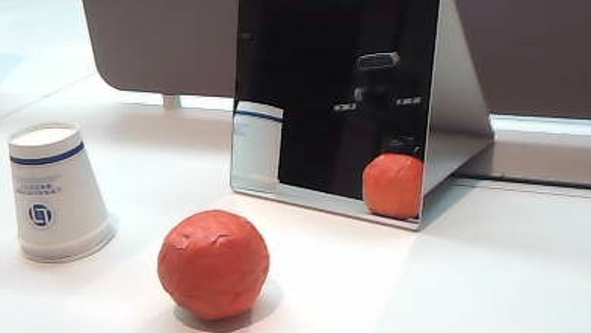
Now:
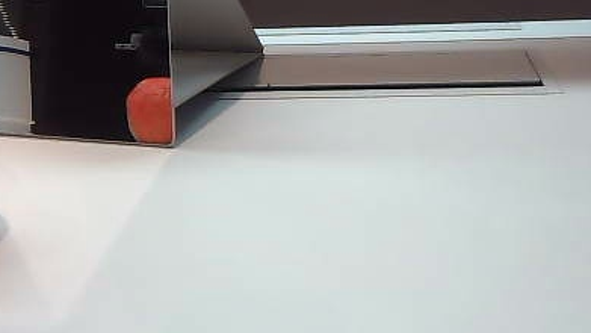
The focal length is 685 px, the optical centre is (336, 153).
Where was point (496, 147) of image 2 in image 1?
out of view
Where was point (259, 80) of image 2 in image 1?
[492, 168]
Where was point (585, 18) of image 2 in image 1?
out of view
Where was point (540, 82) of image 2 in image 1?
out of view
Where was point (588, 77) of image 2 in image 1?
out of view
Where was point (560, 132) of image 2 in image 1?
out of view
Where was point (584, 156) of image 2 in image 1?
out of view
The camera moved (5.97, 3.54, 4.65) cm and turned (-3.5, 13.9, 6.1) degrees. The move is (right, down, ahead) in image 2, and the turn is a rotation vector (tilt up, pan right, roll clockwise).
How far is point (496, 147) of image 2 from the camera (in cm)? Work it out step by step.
In image 1: out of view, so can't triangulate
Estimated depth ≈ 51.7 cm
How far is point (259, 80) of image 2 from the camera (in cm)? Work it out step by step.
In image 1: (492, 168)
Lens distortion: small
Without the rotation = (492, 168) rotated by (3.5, -13.9, -6.1) degrees = (322, 119)
Disparity in x = 322 − 259 = 63 px
Pixels from centre = 322 − 336 = -14 px
Depth = (focal length × move right − pixels from centre × move ahead) ÷ disparity = (685 × 5.97 − (-14) × 4.65) ÷ 63 = (4089.45 − (-65.1)) ÷ 63 = 4154.55 ÷ 63 = 65.9 cm
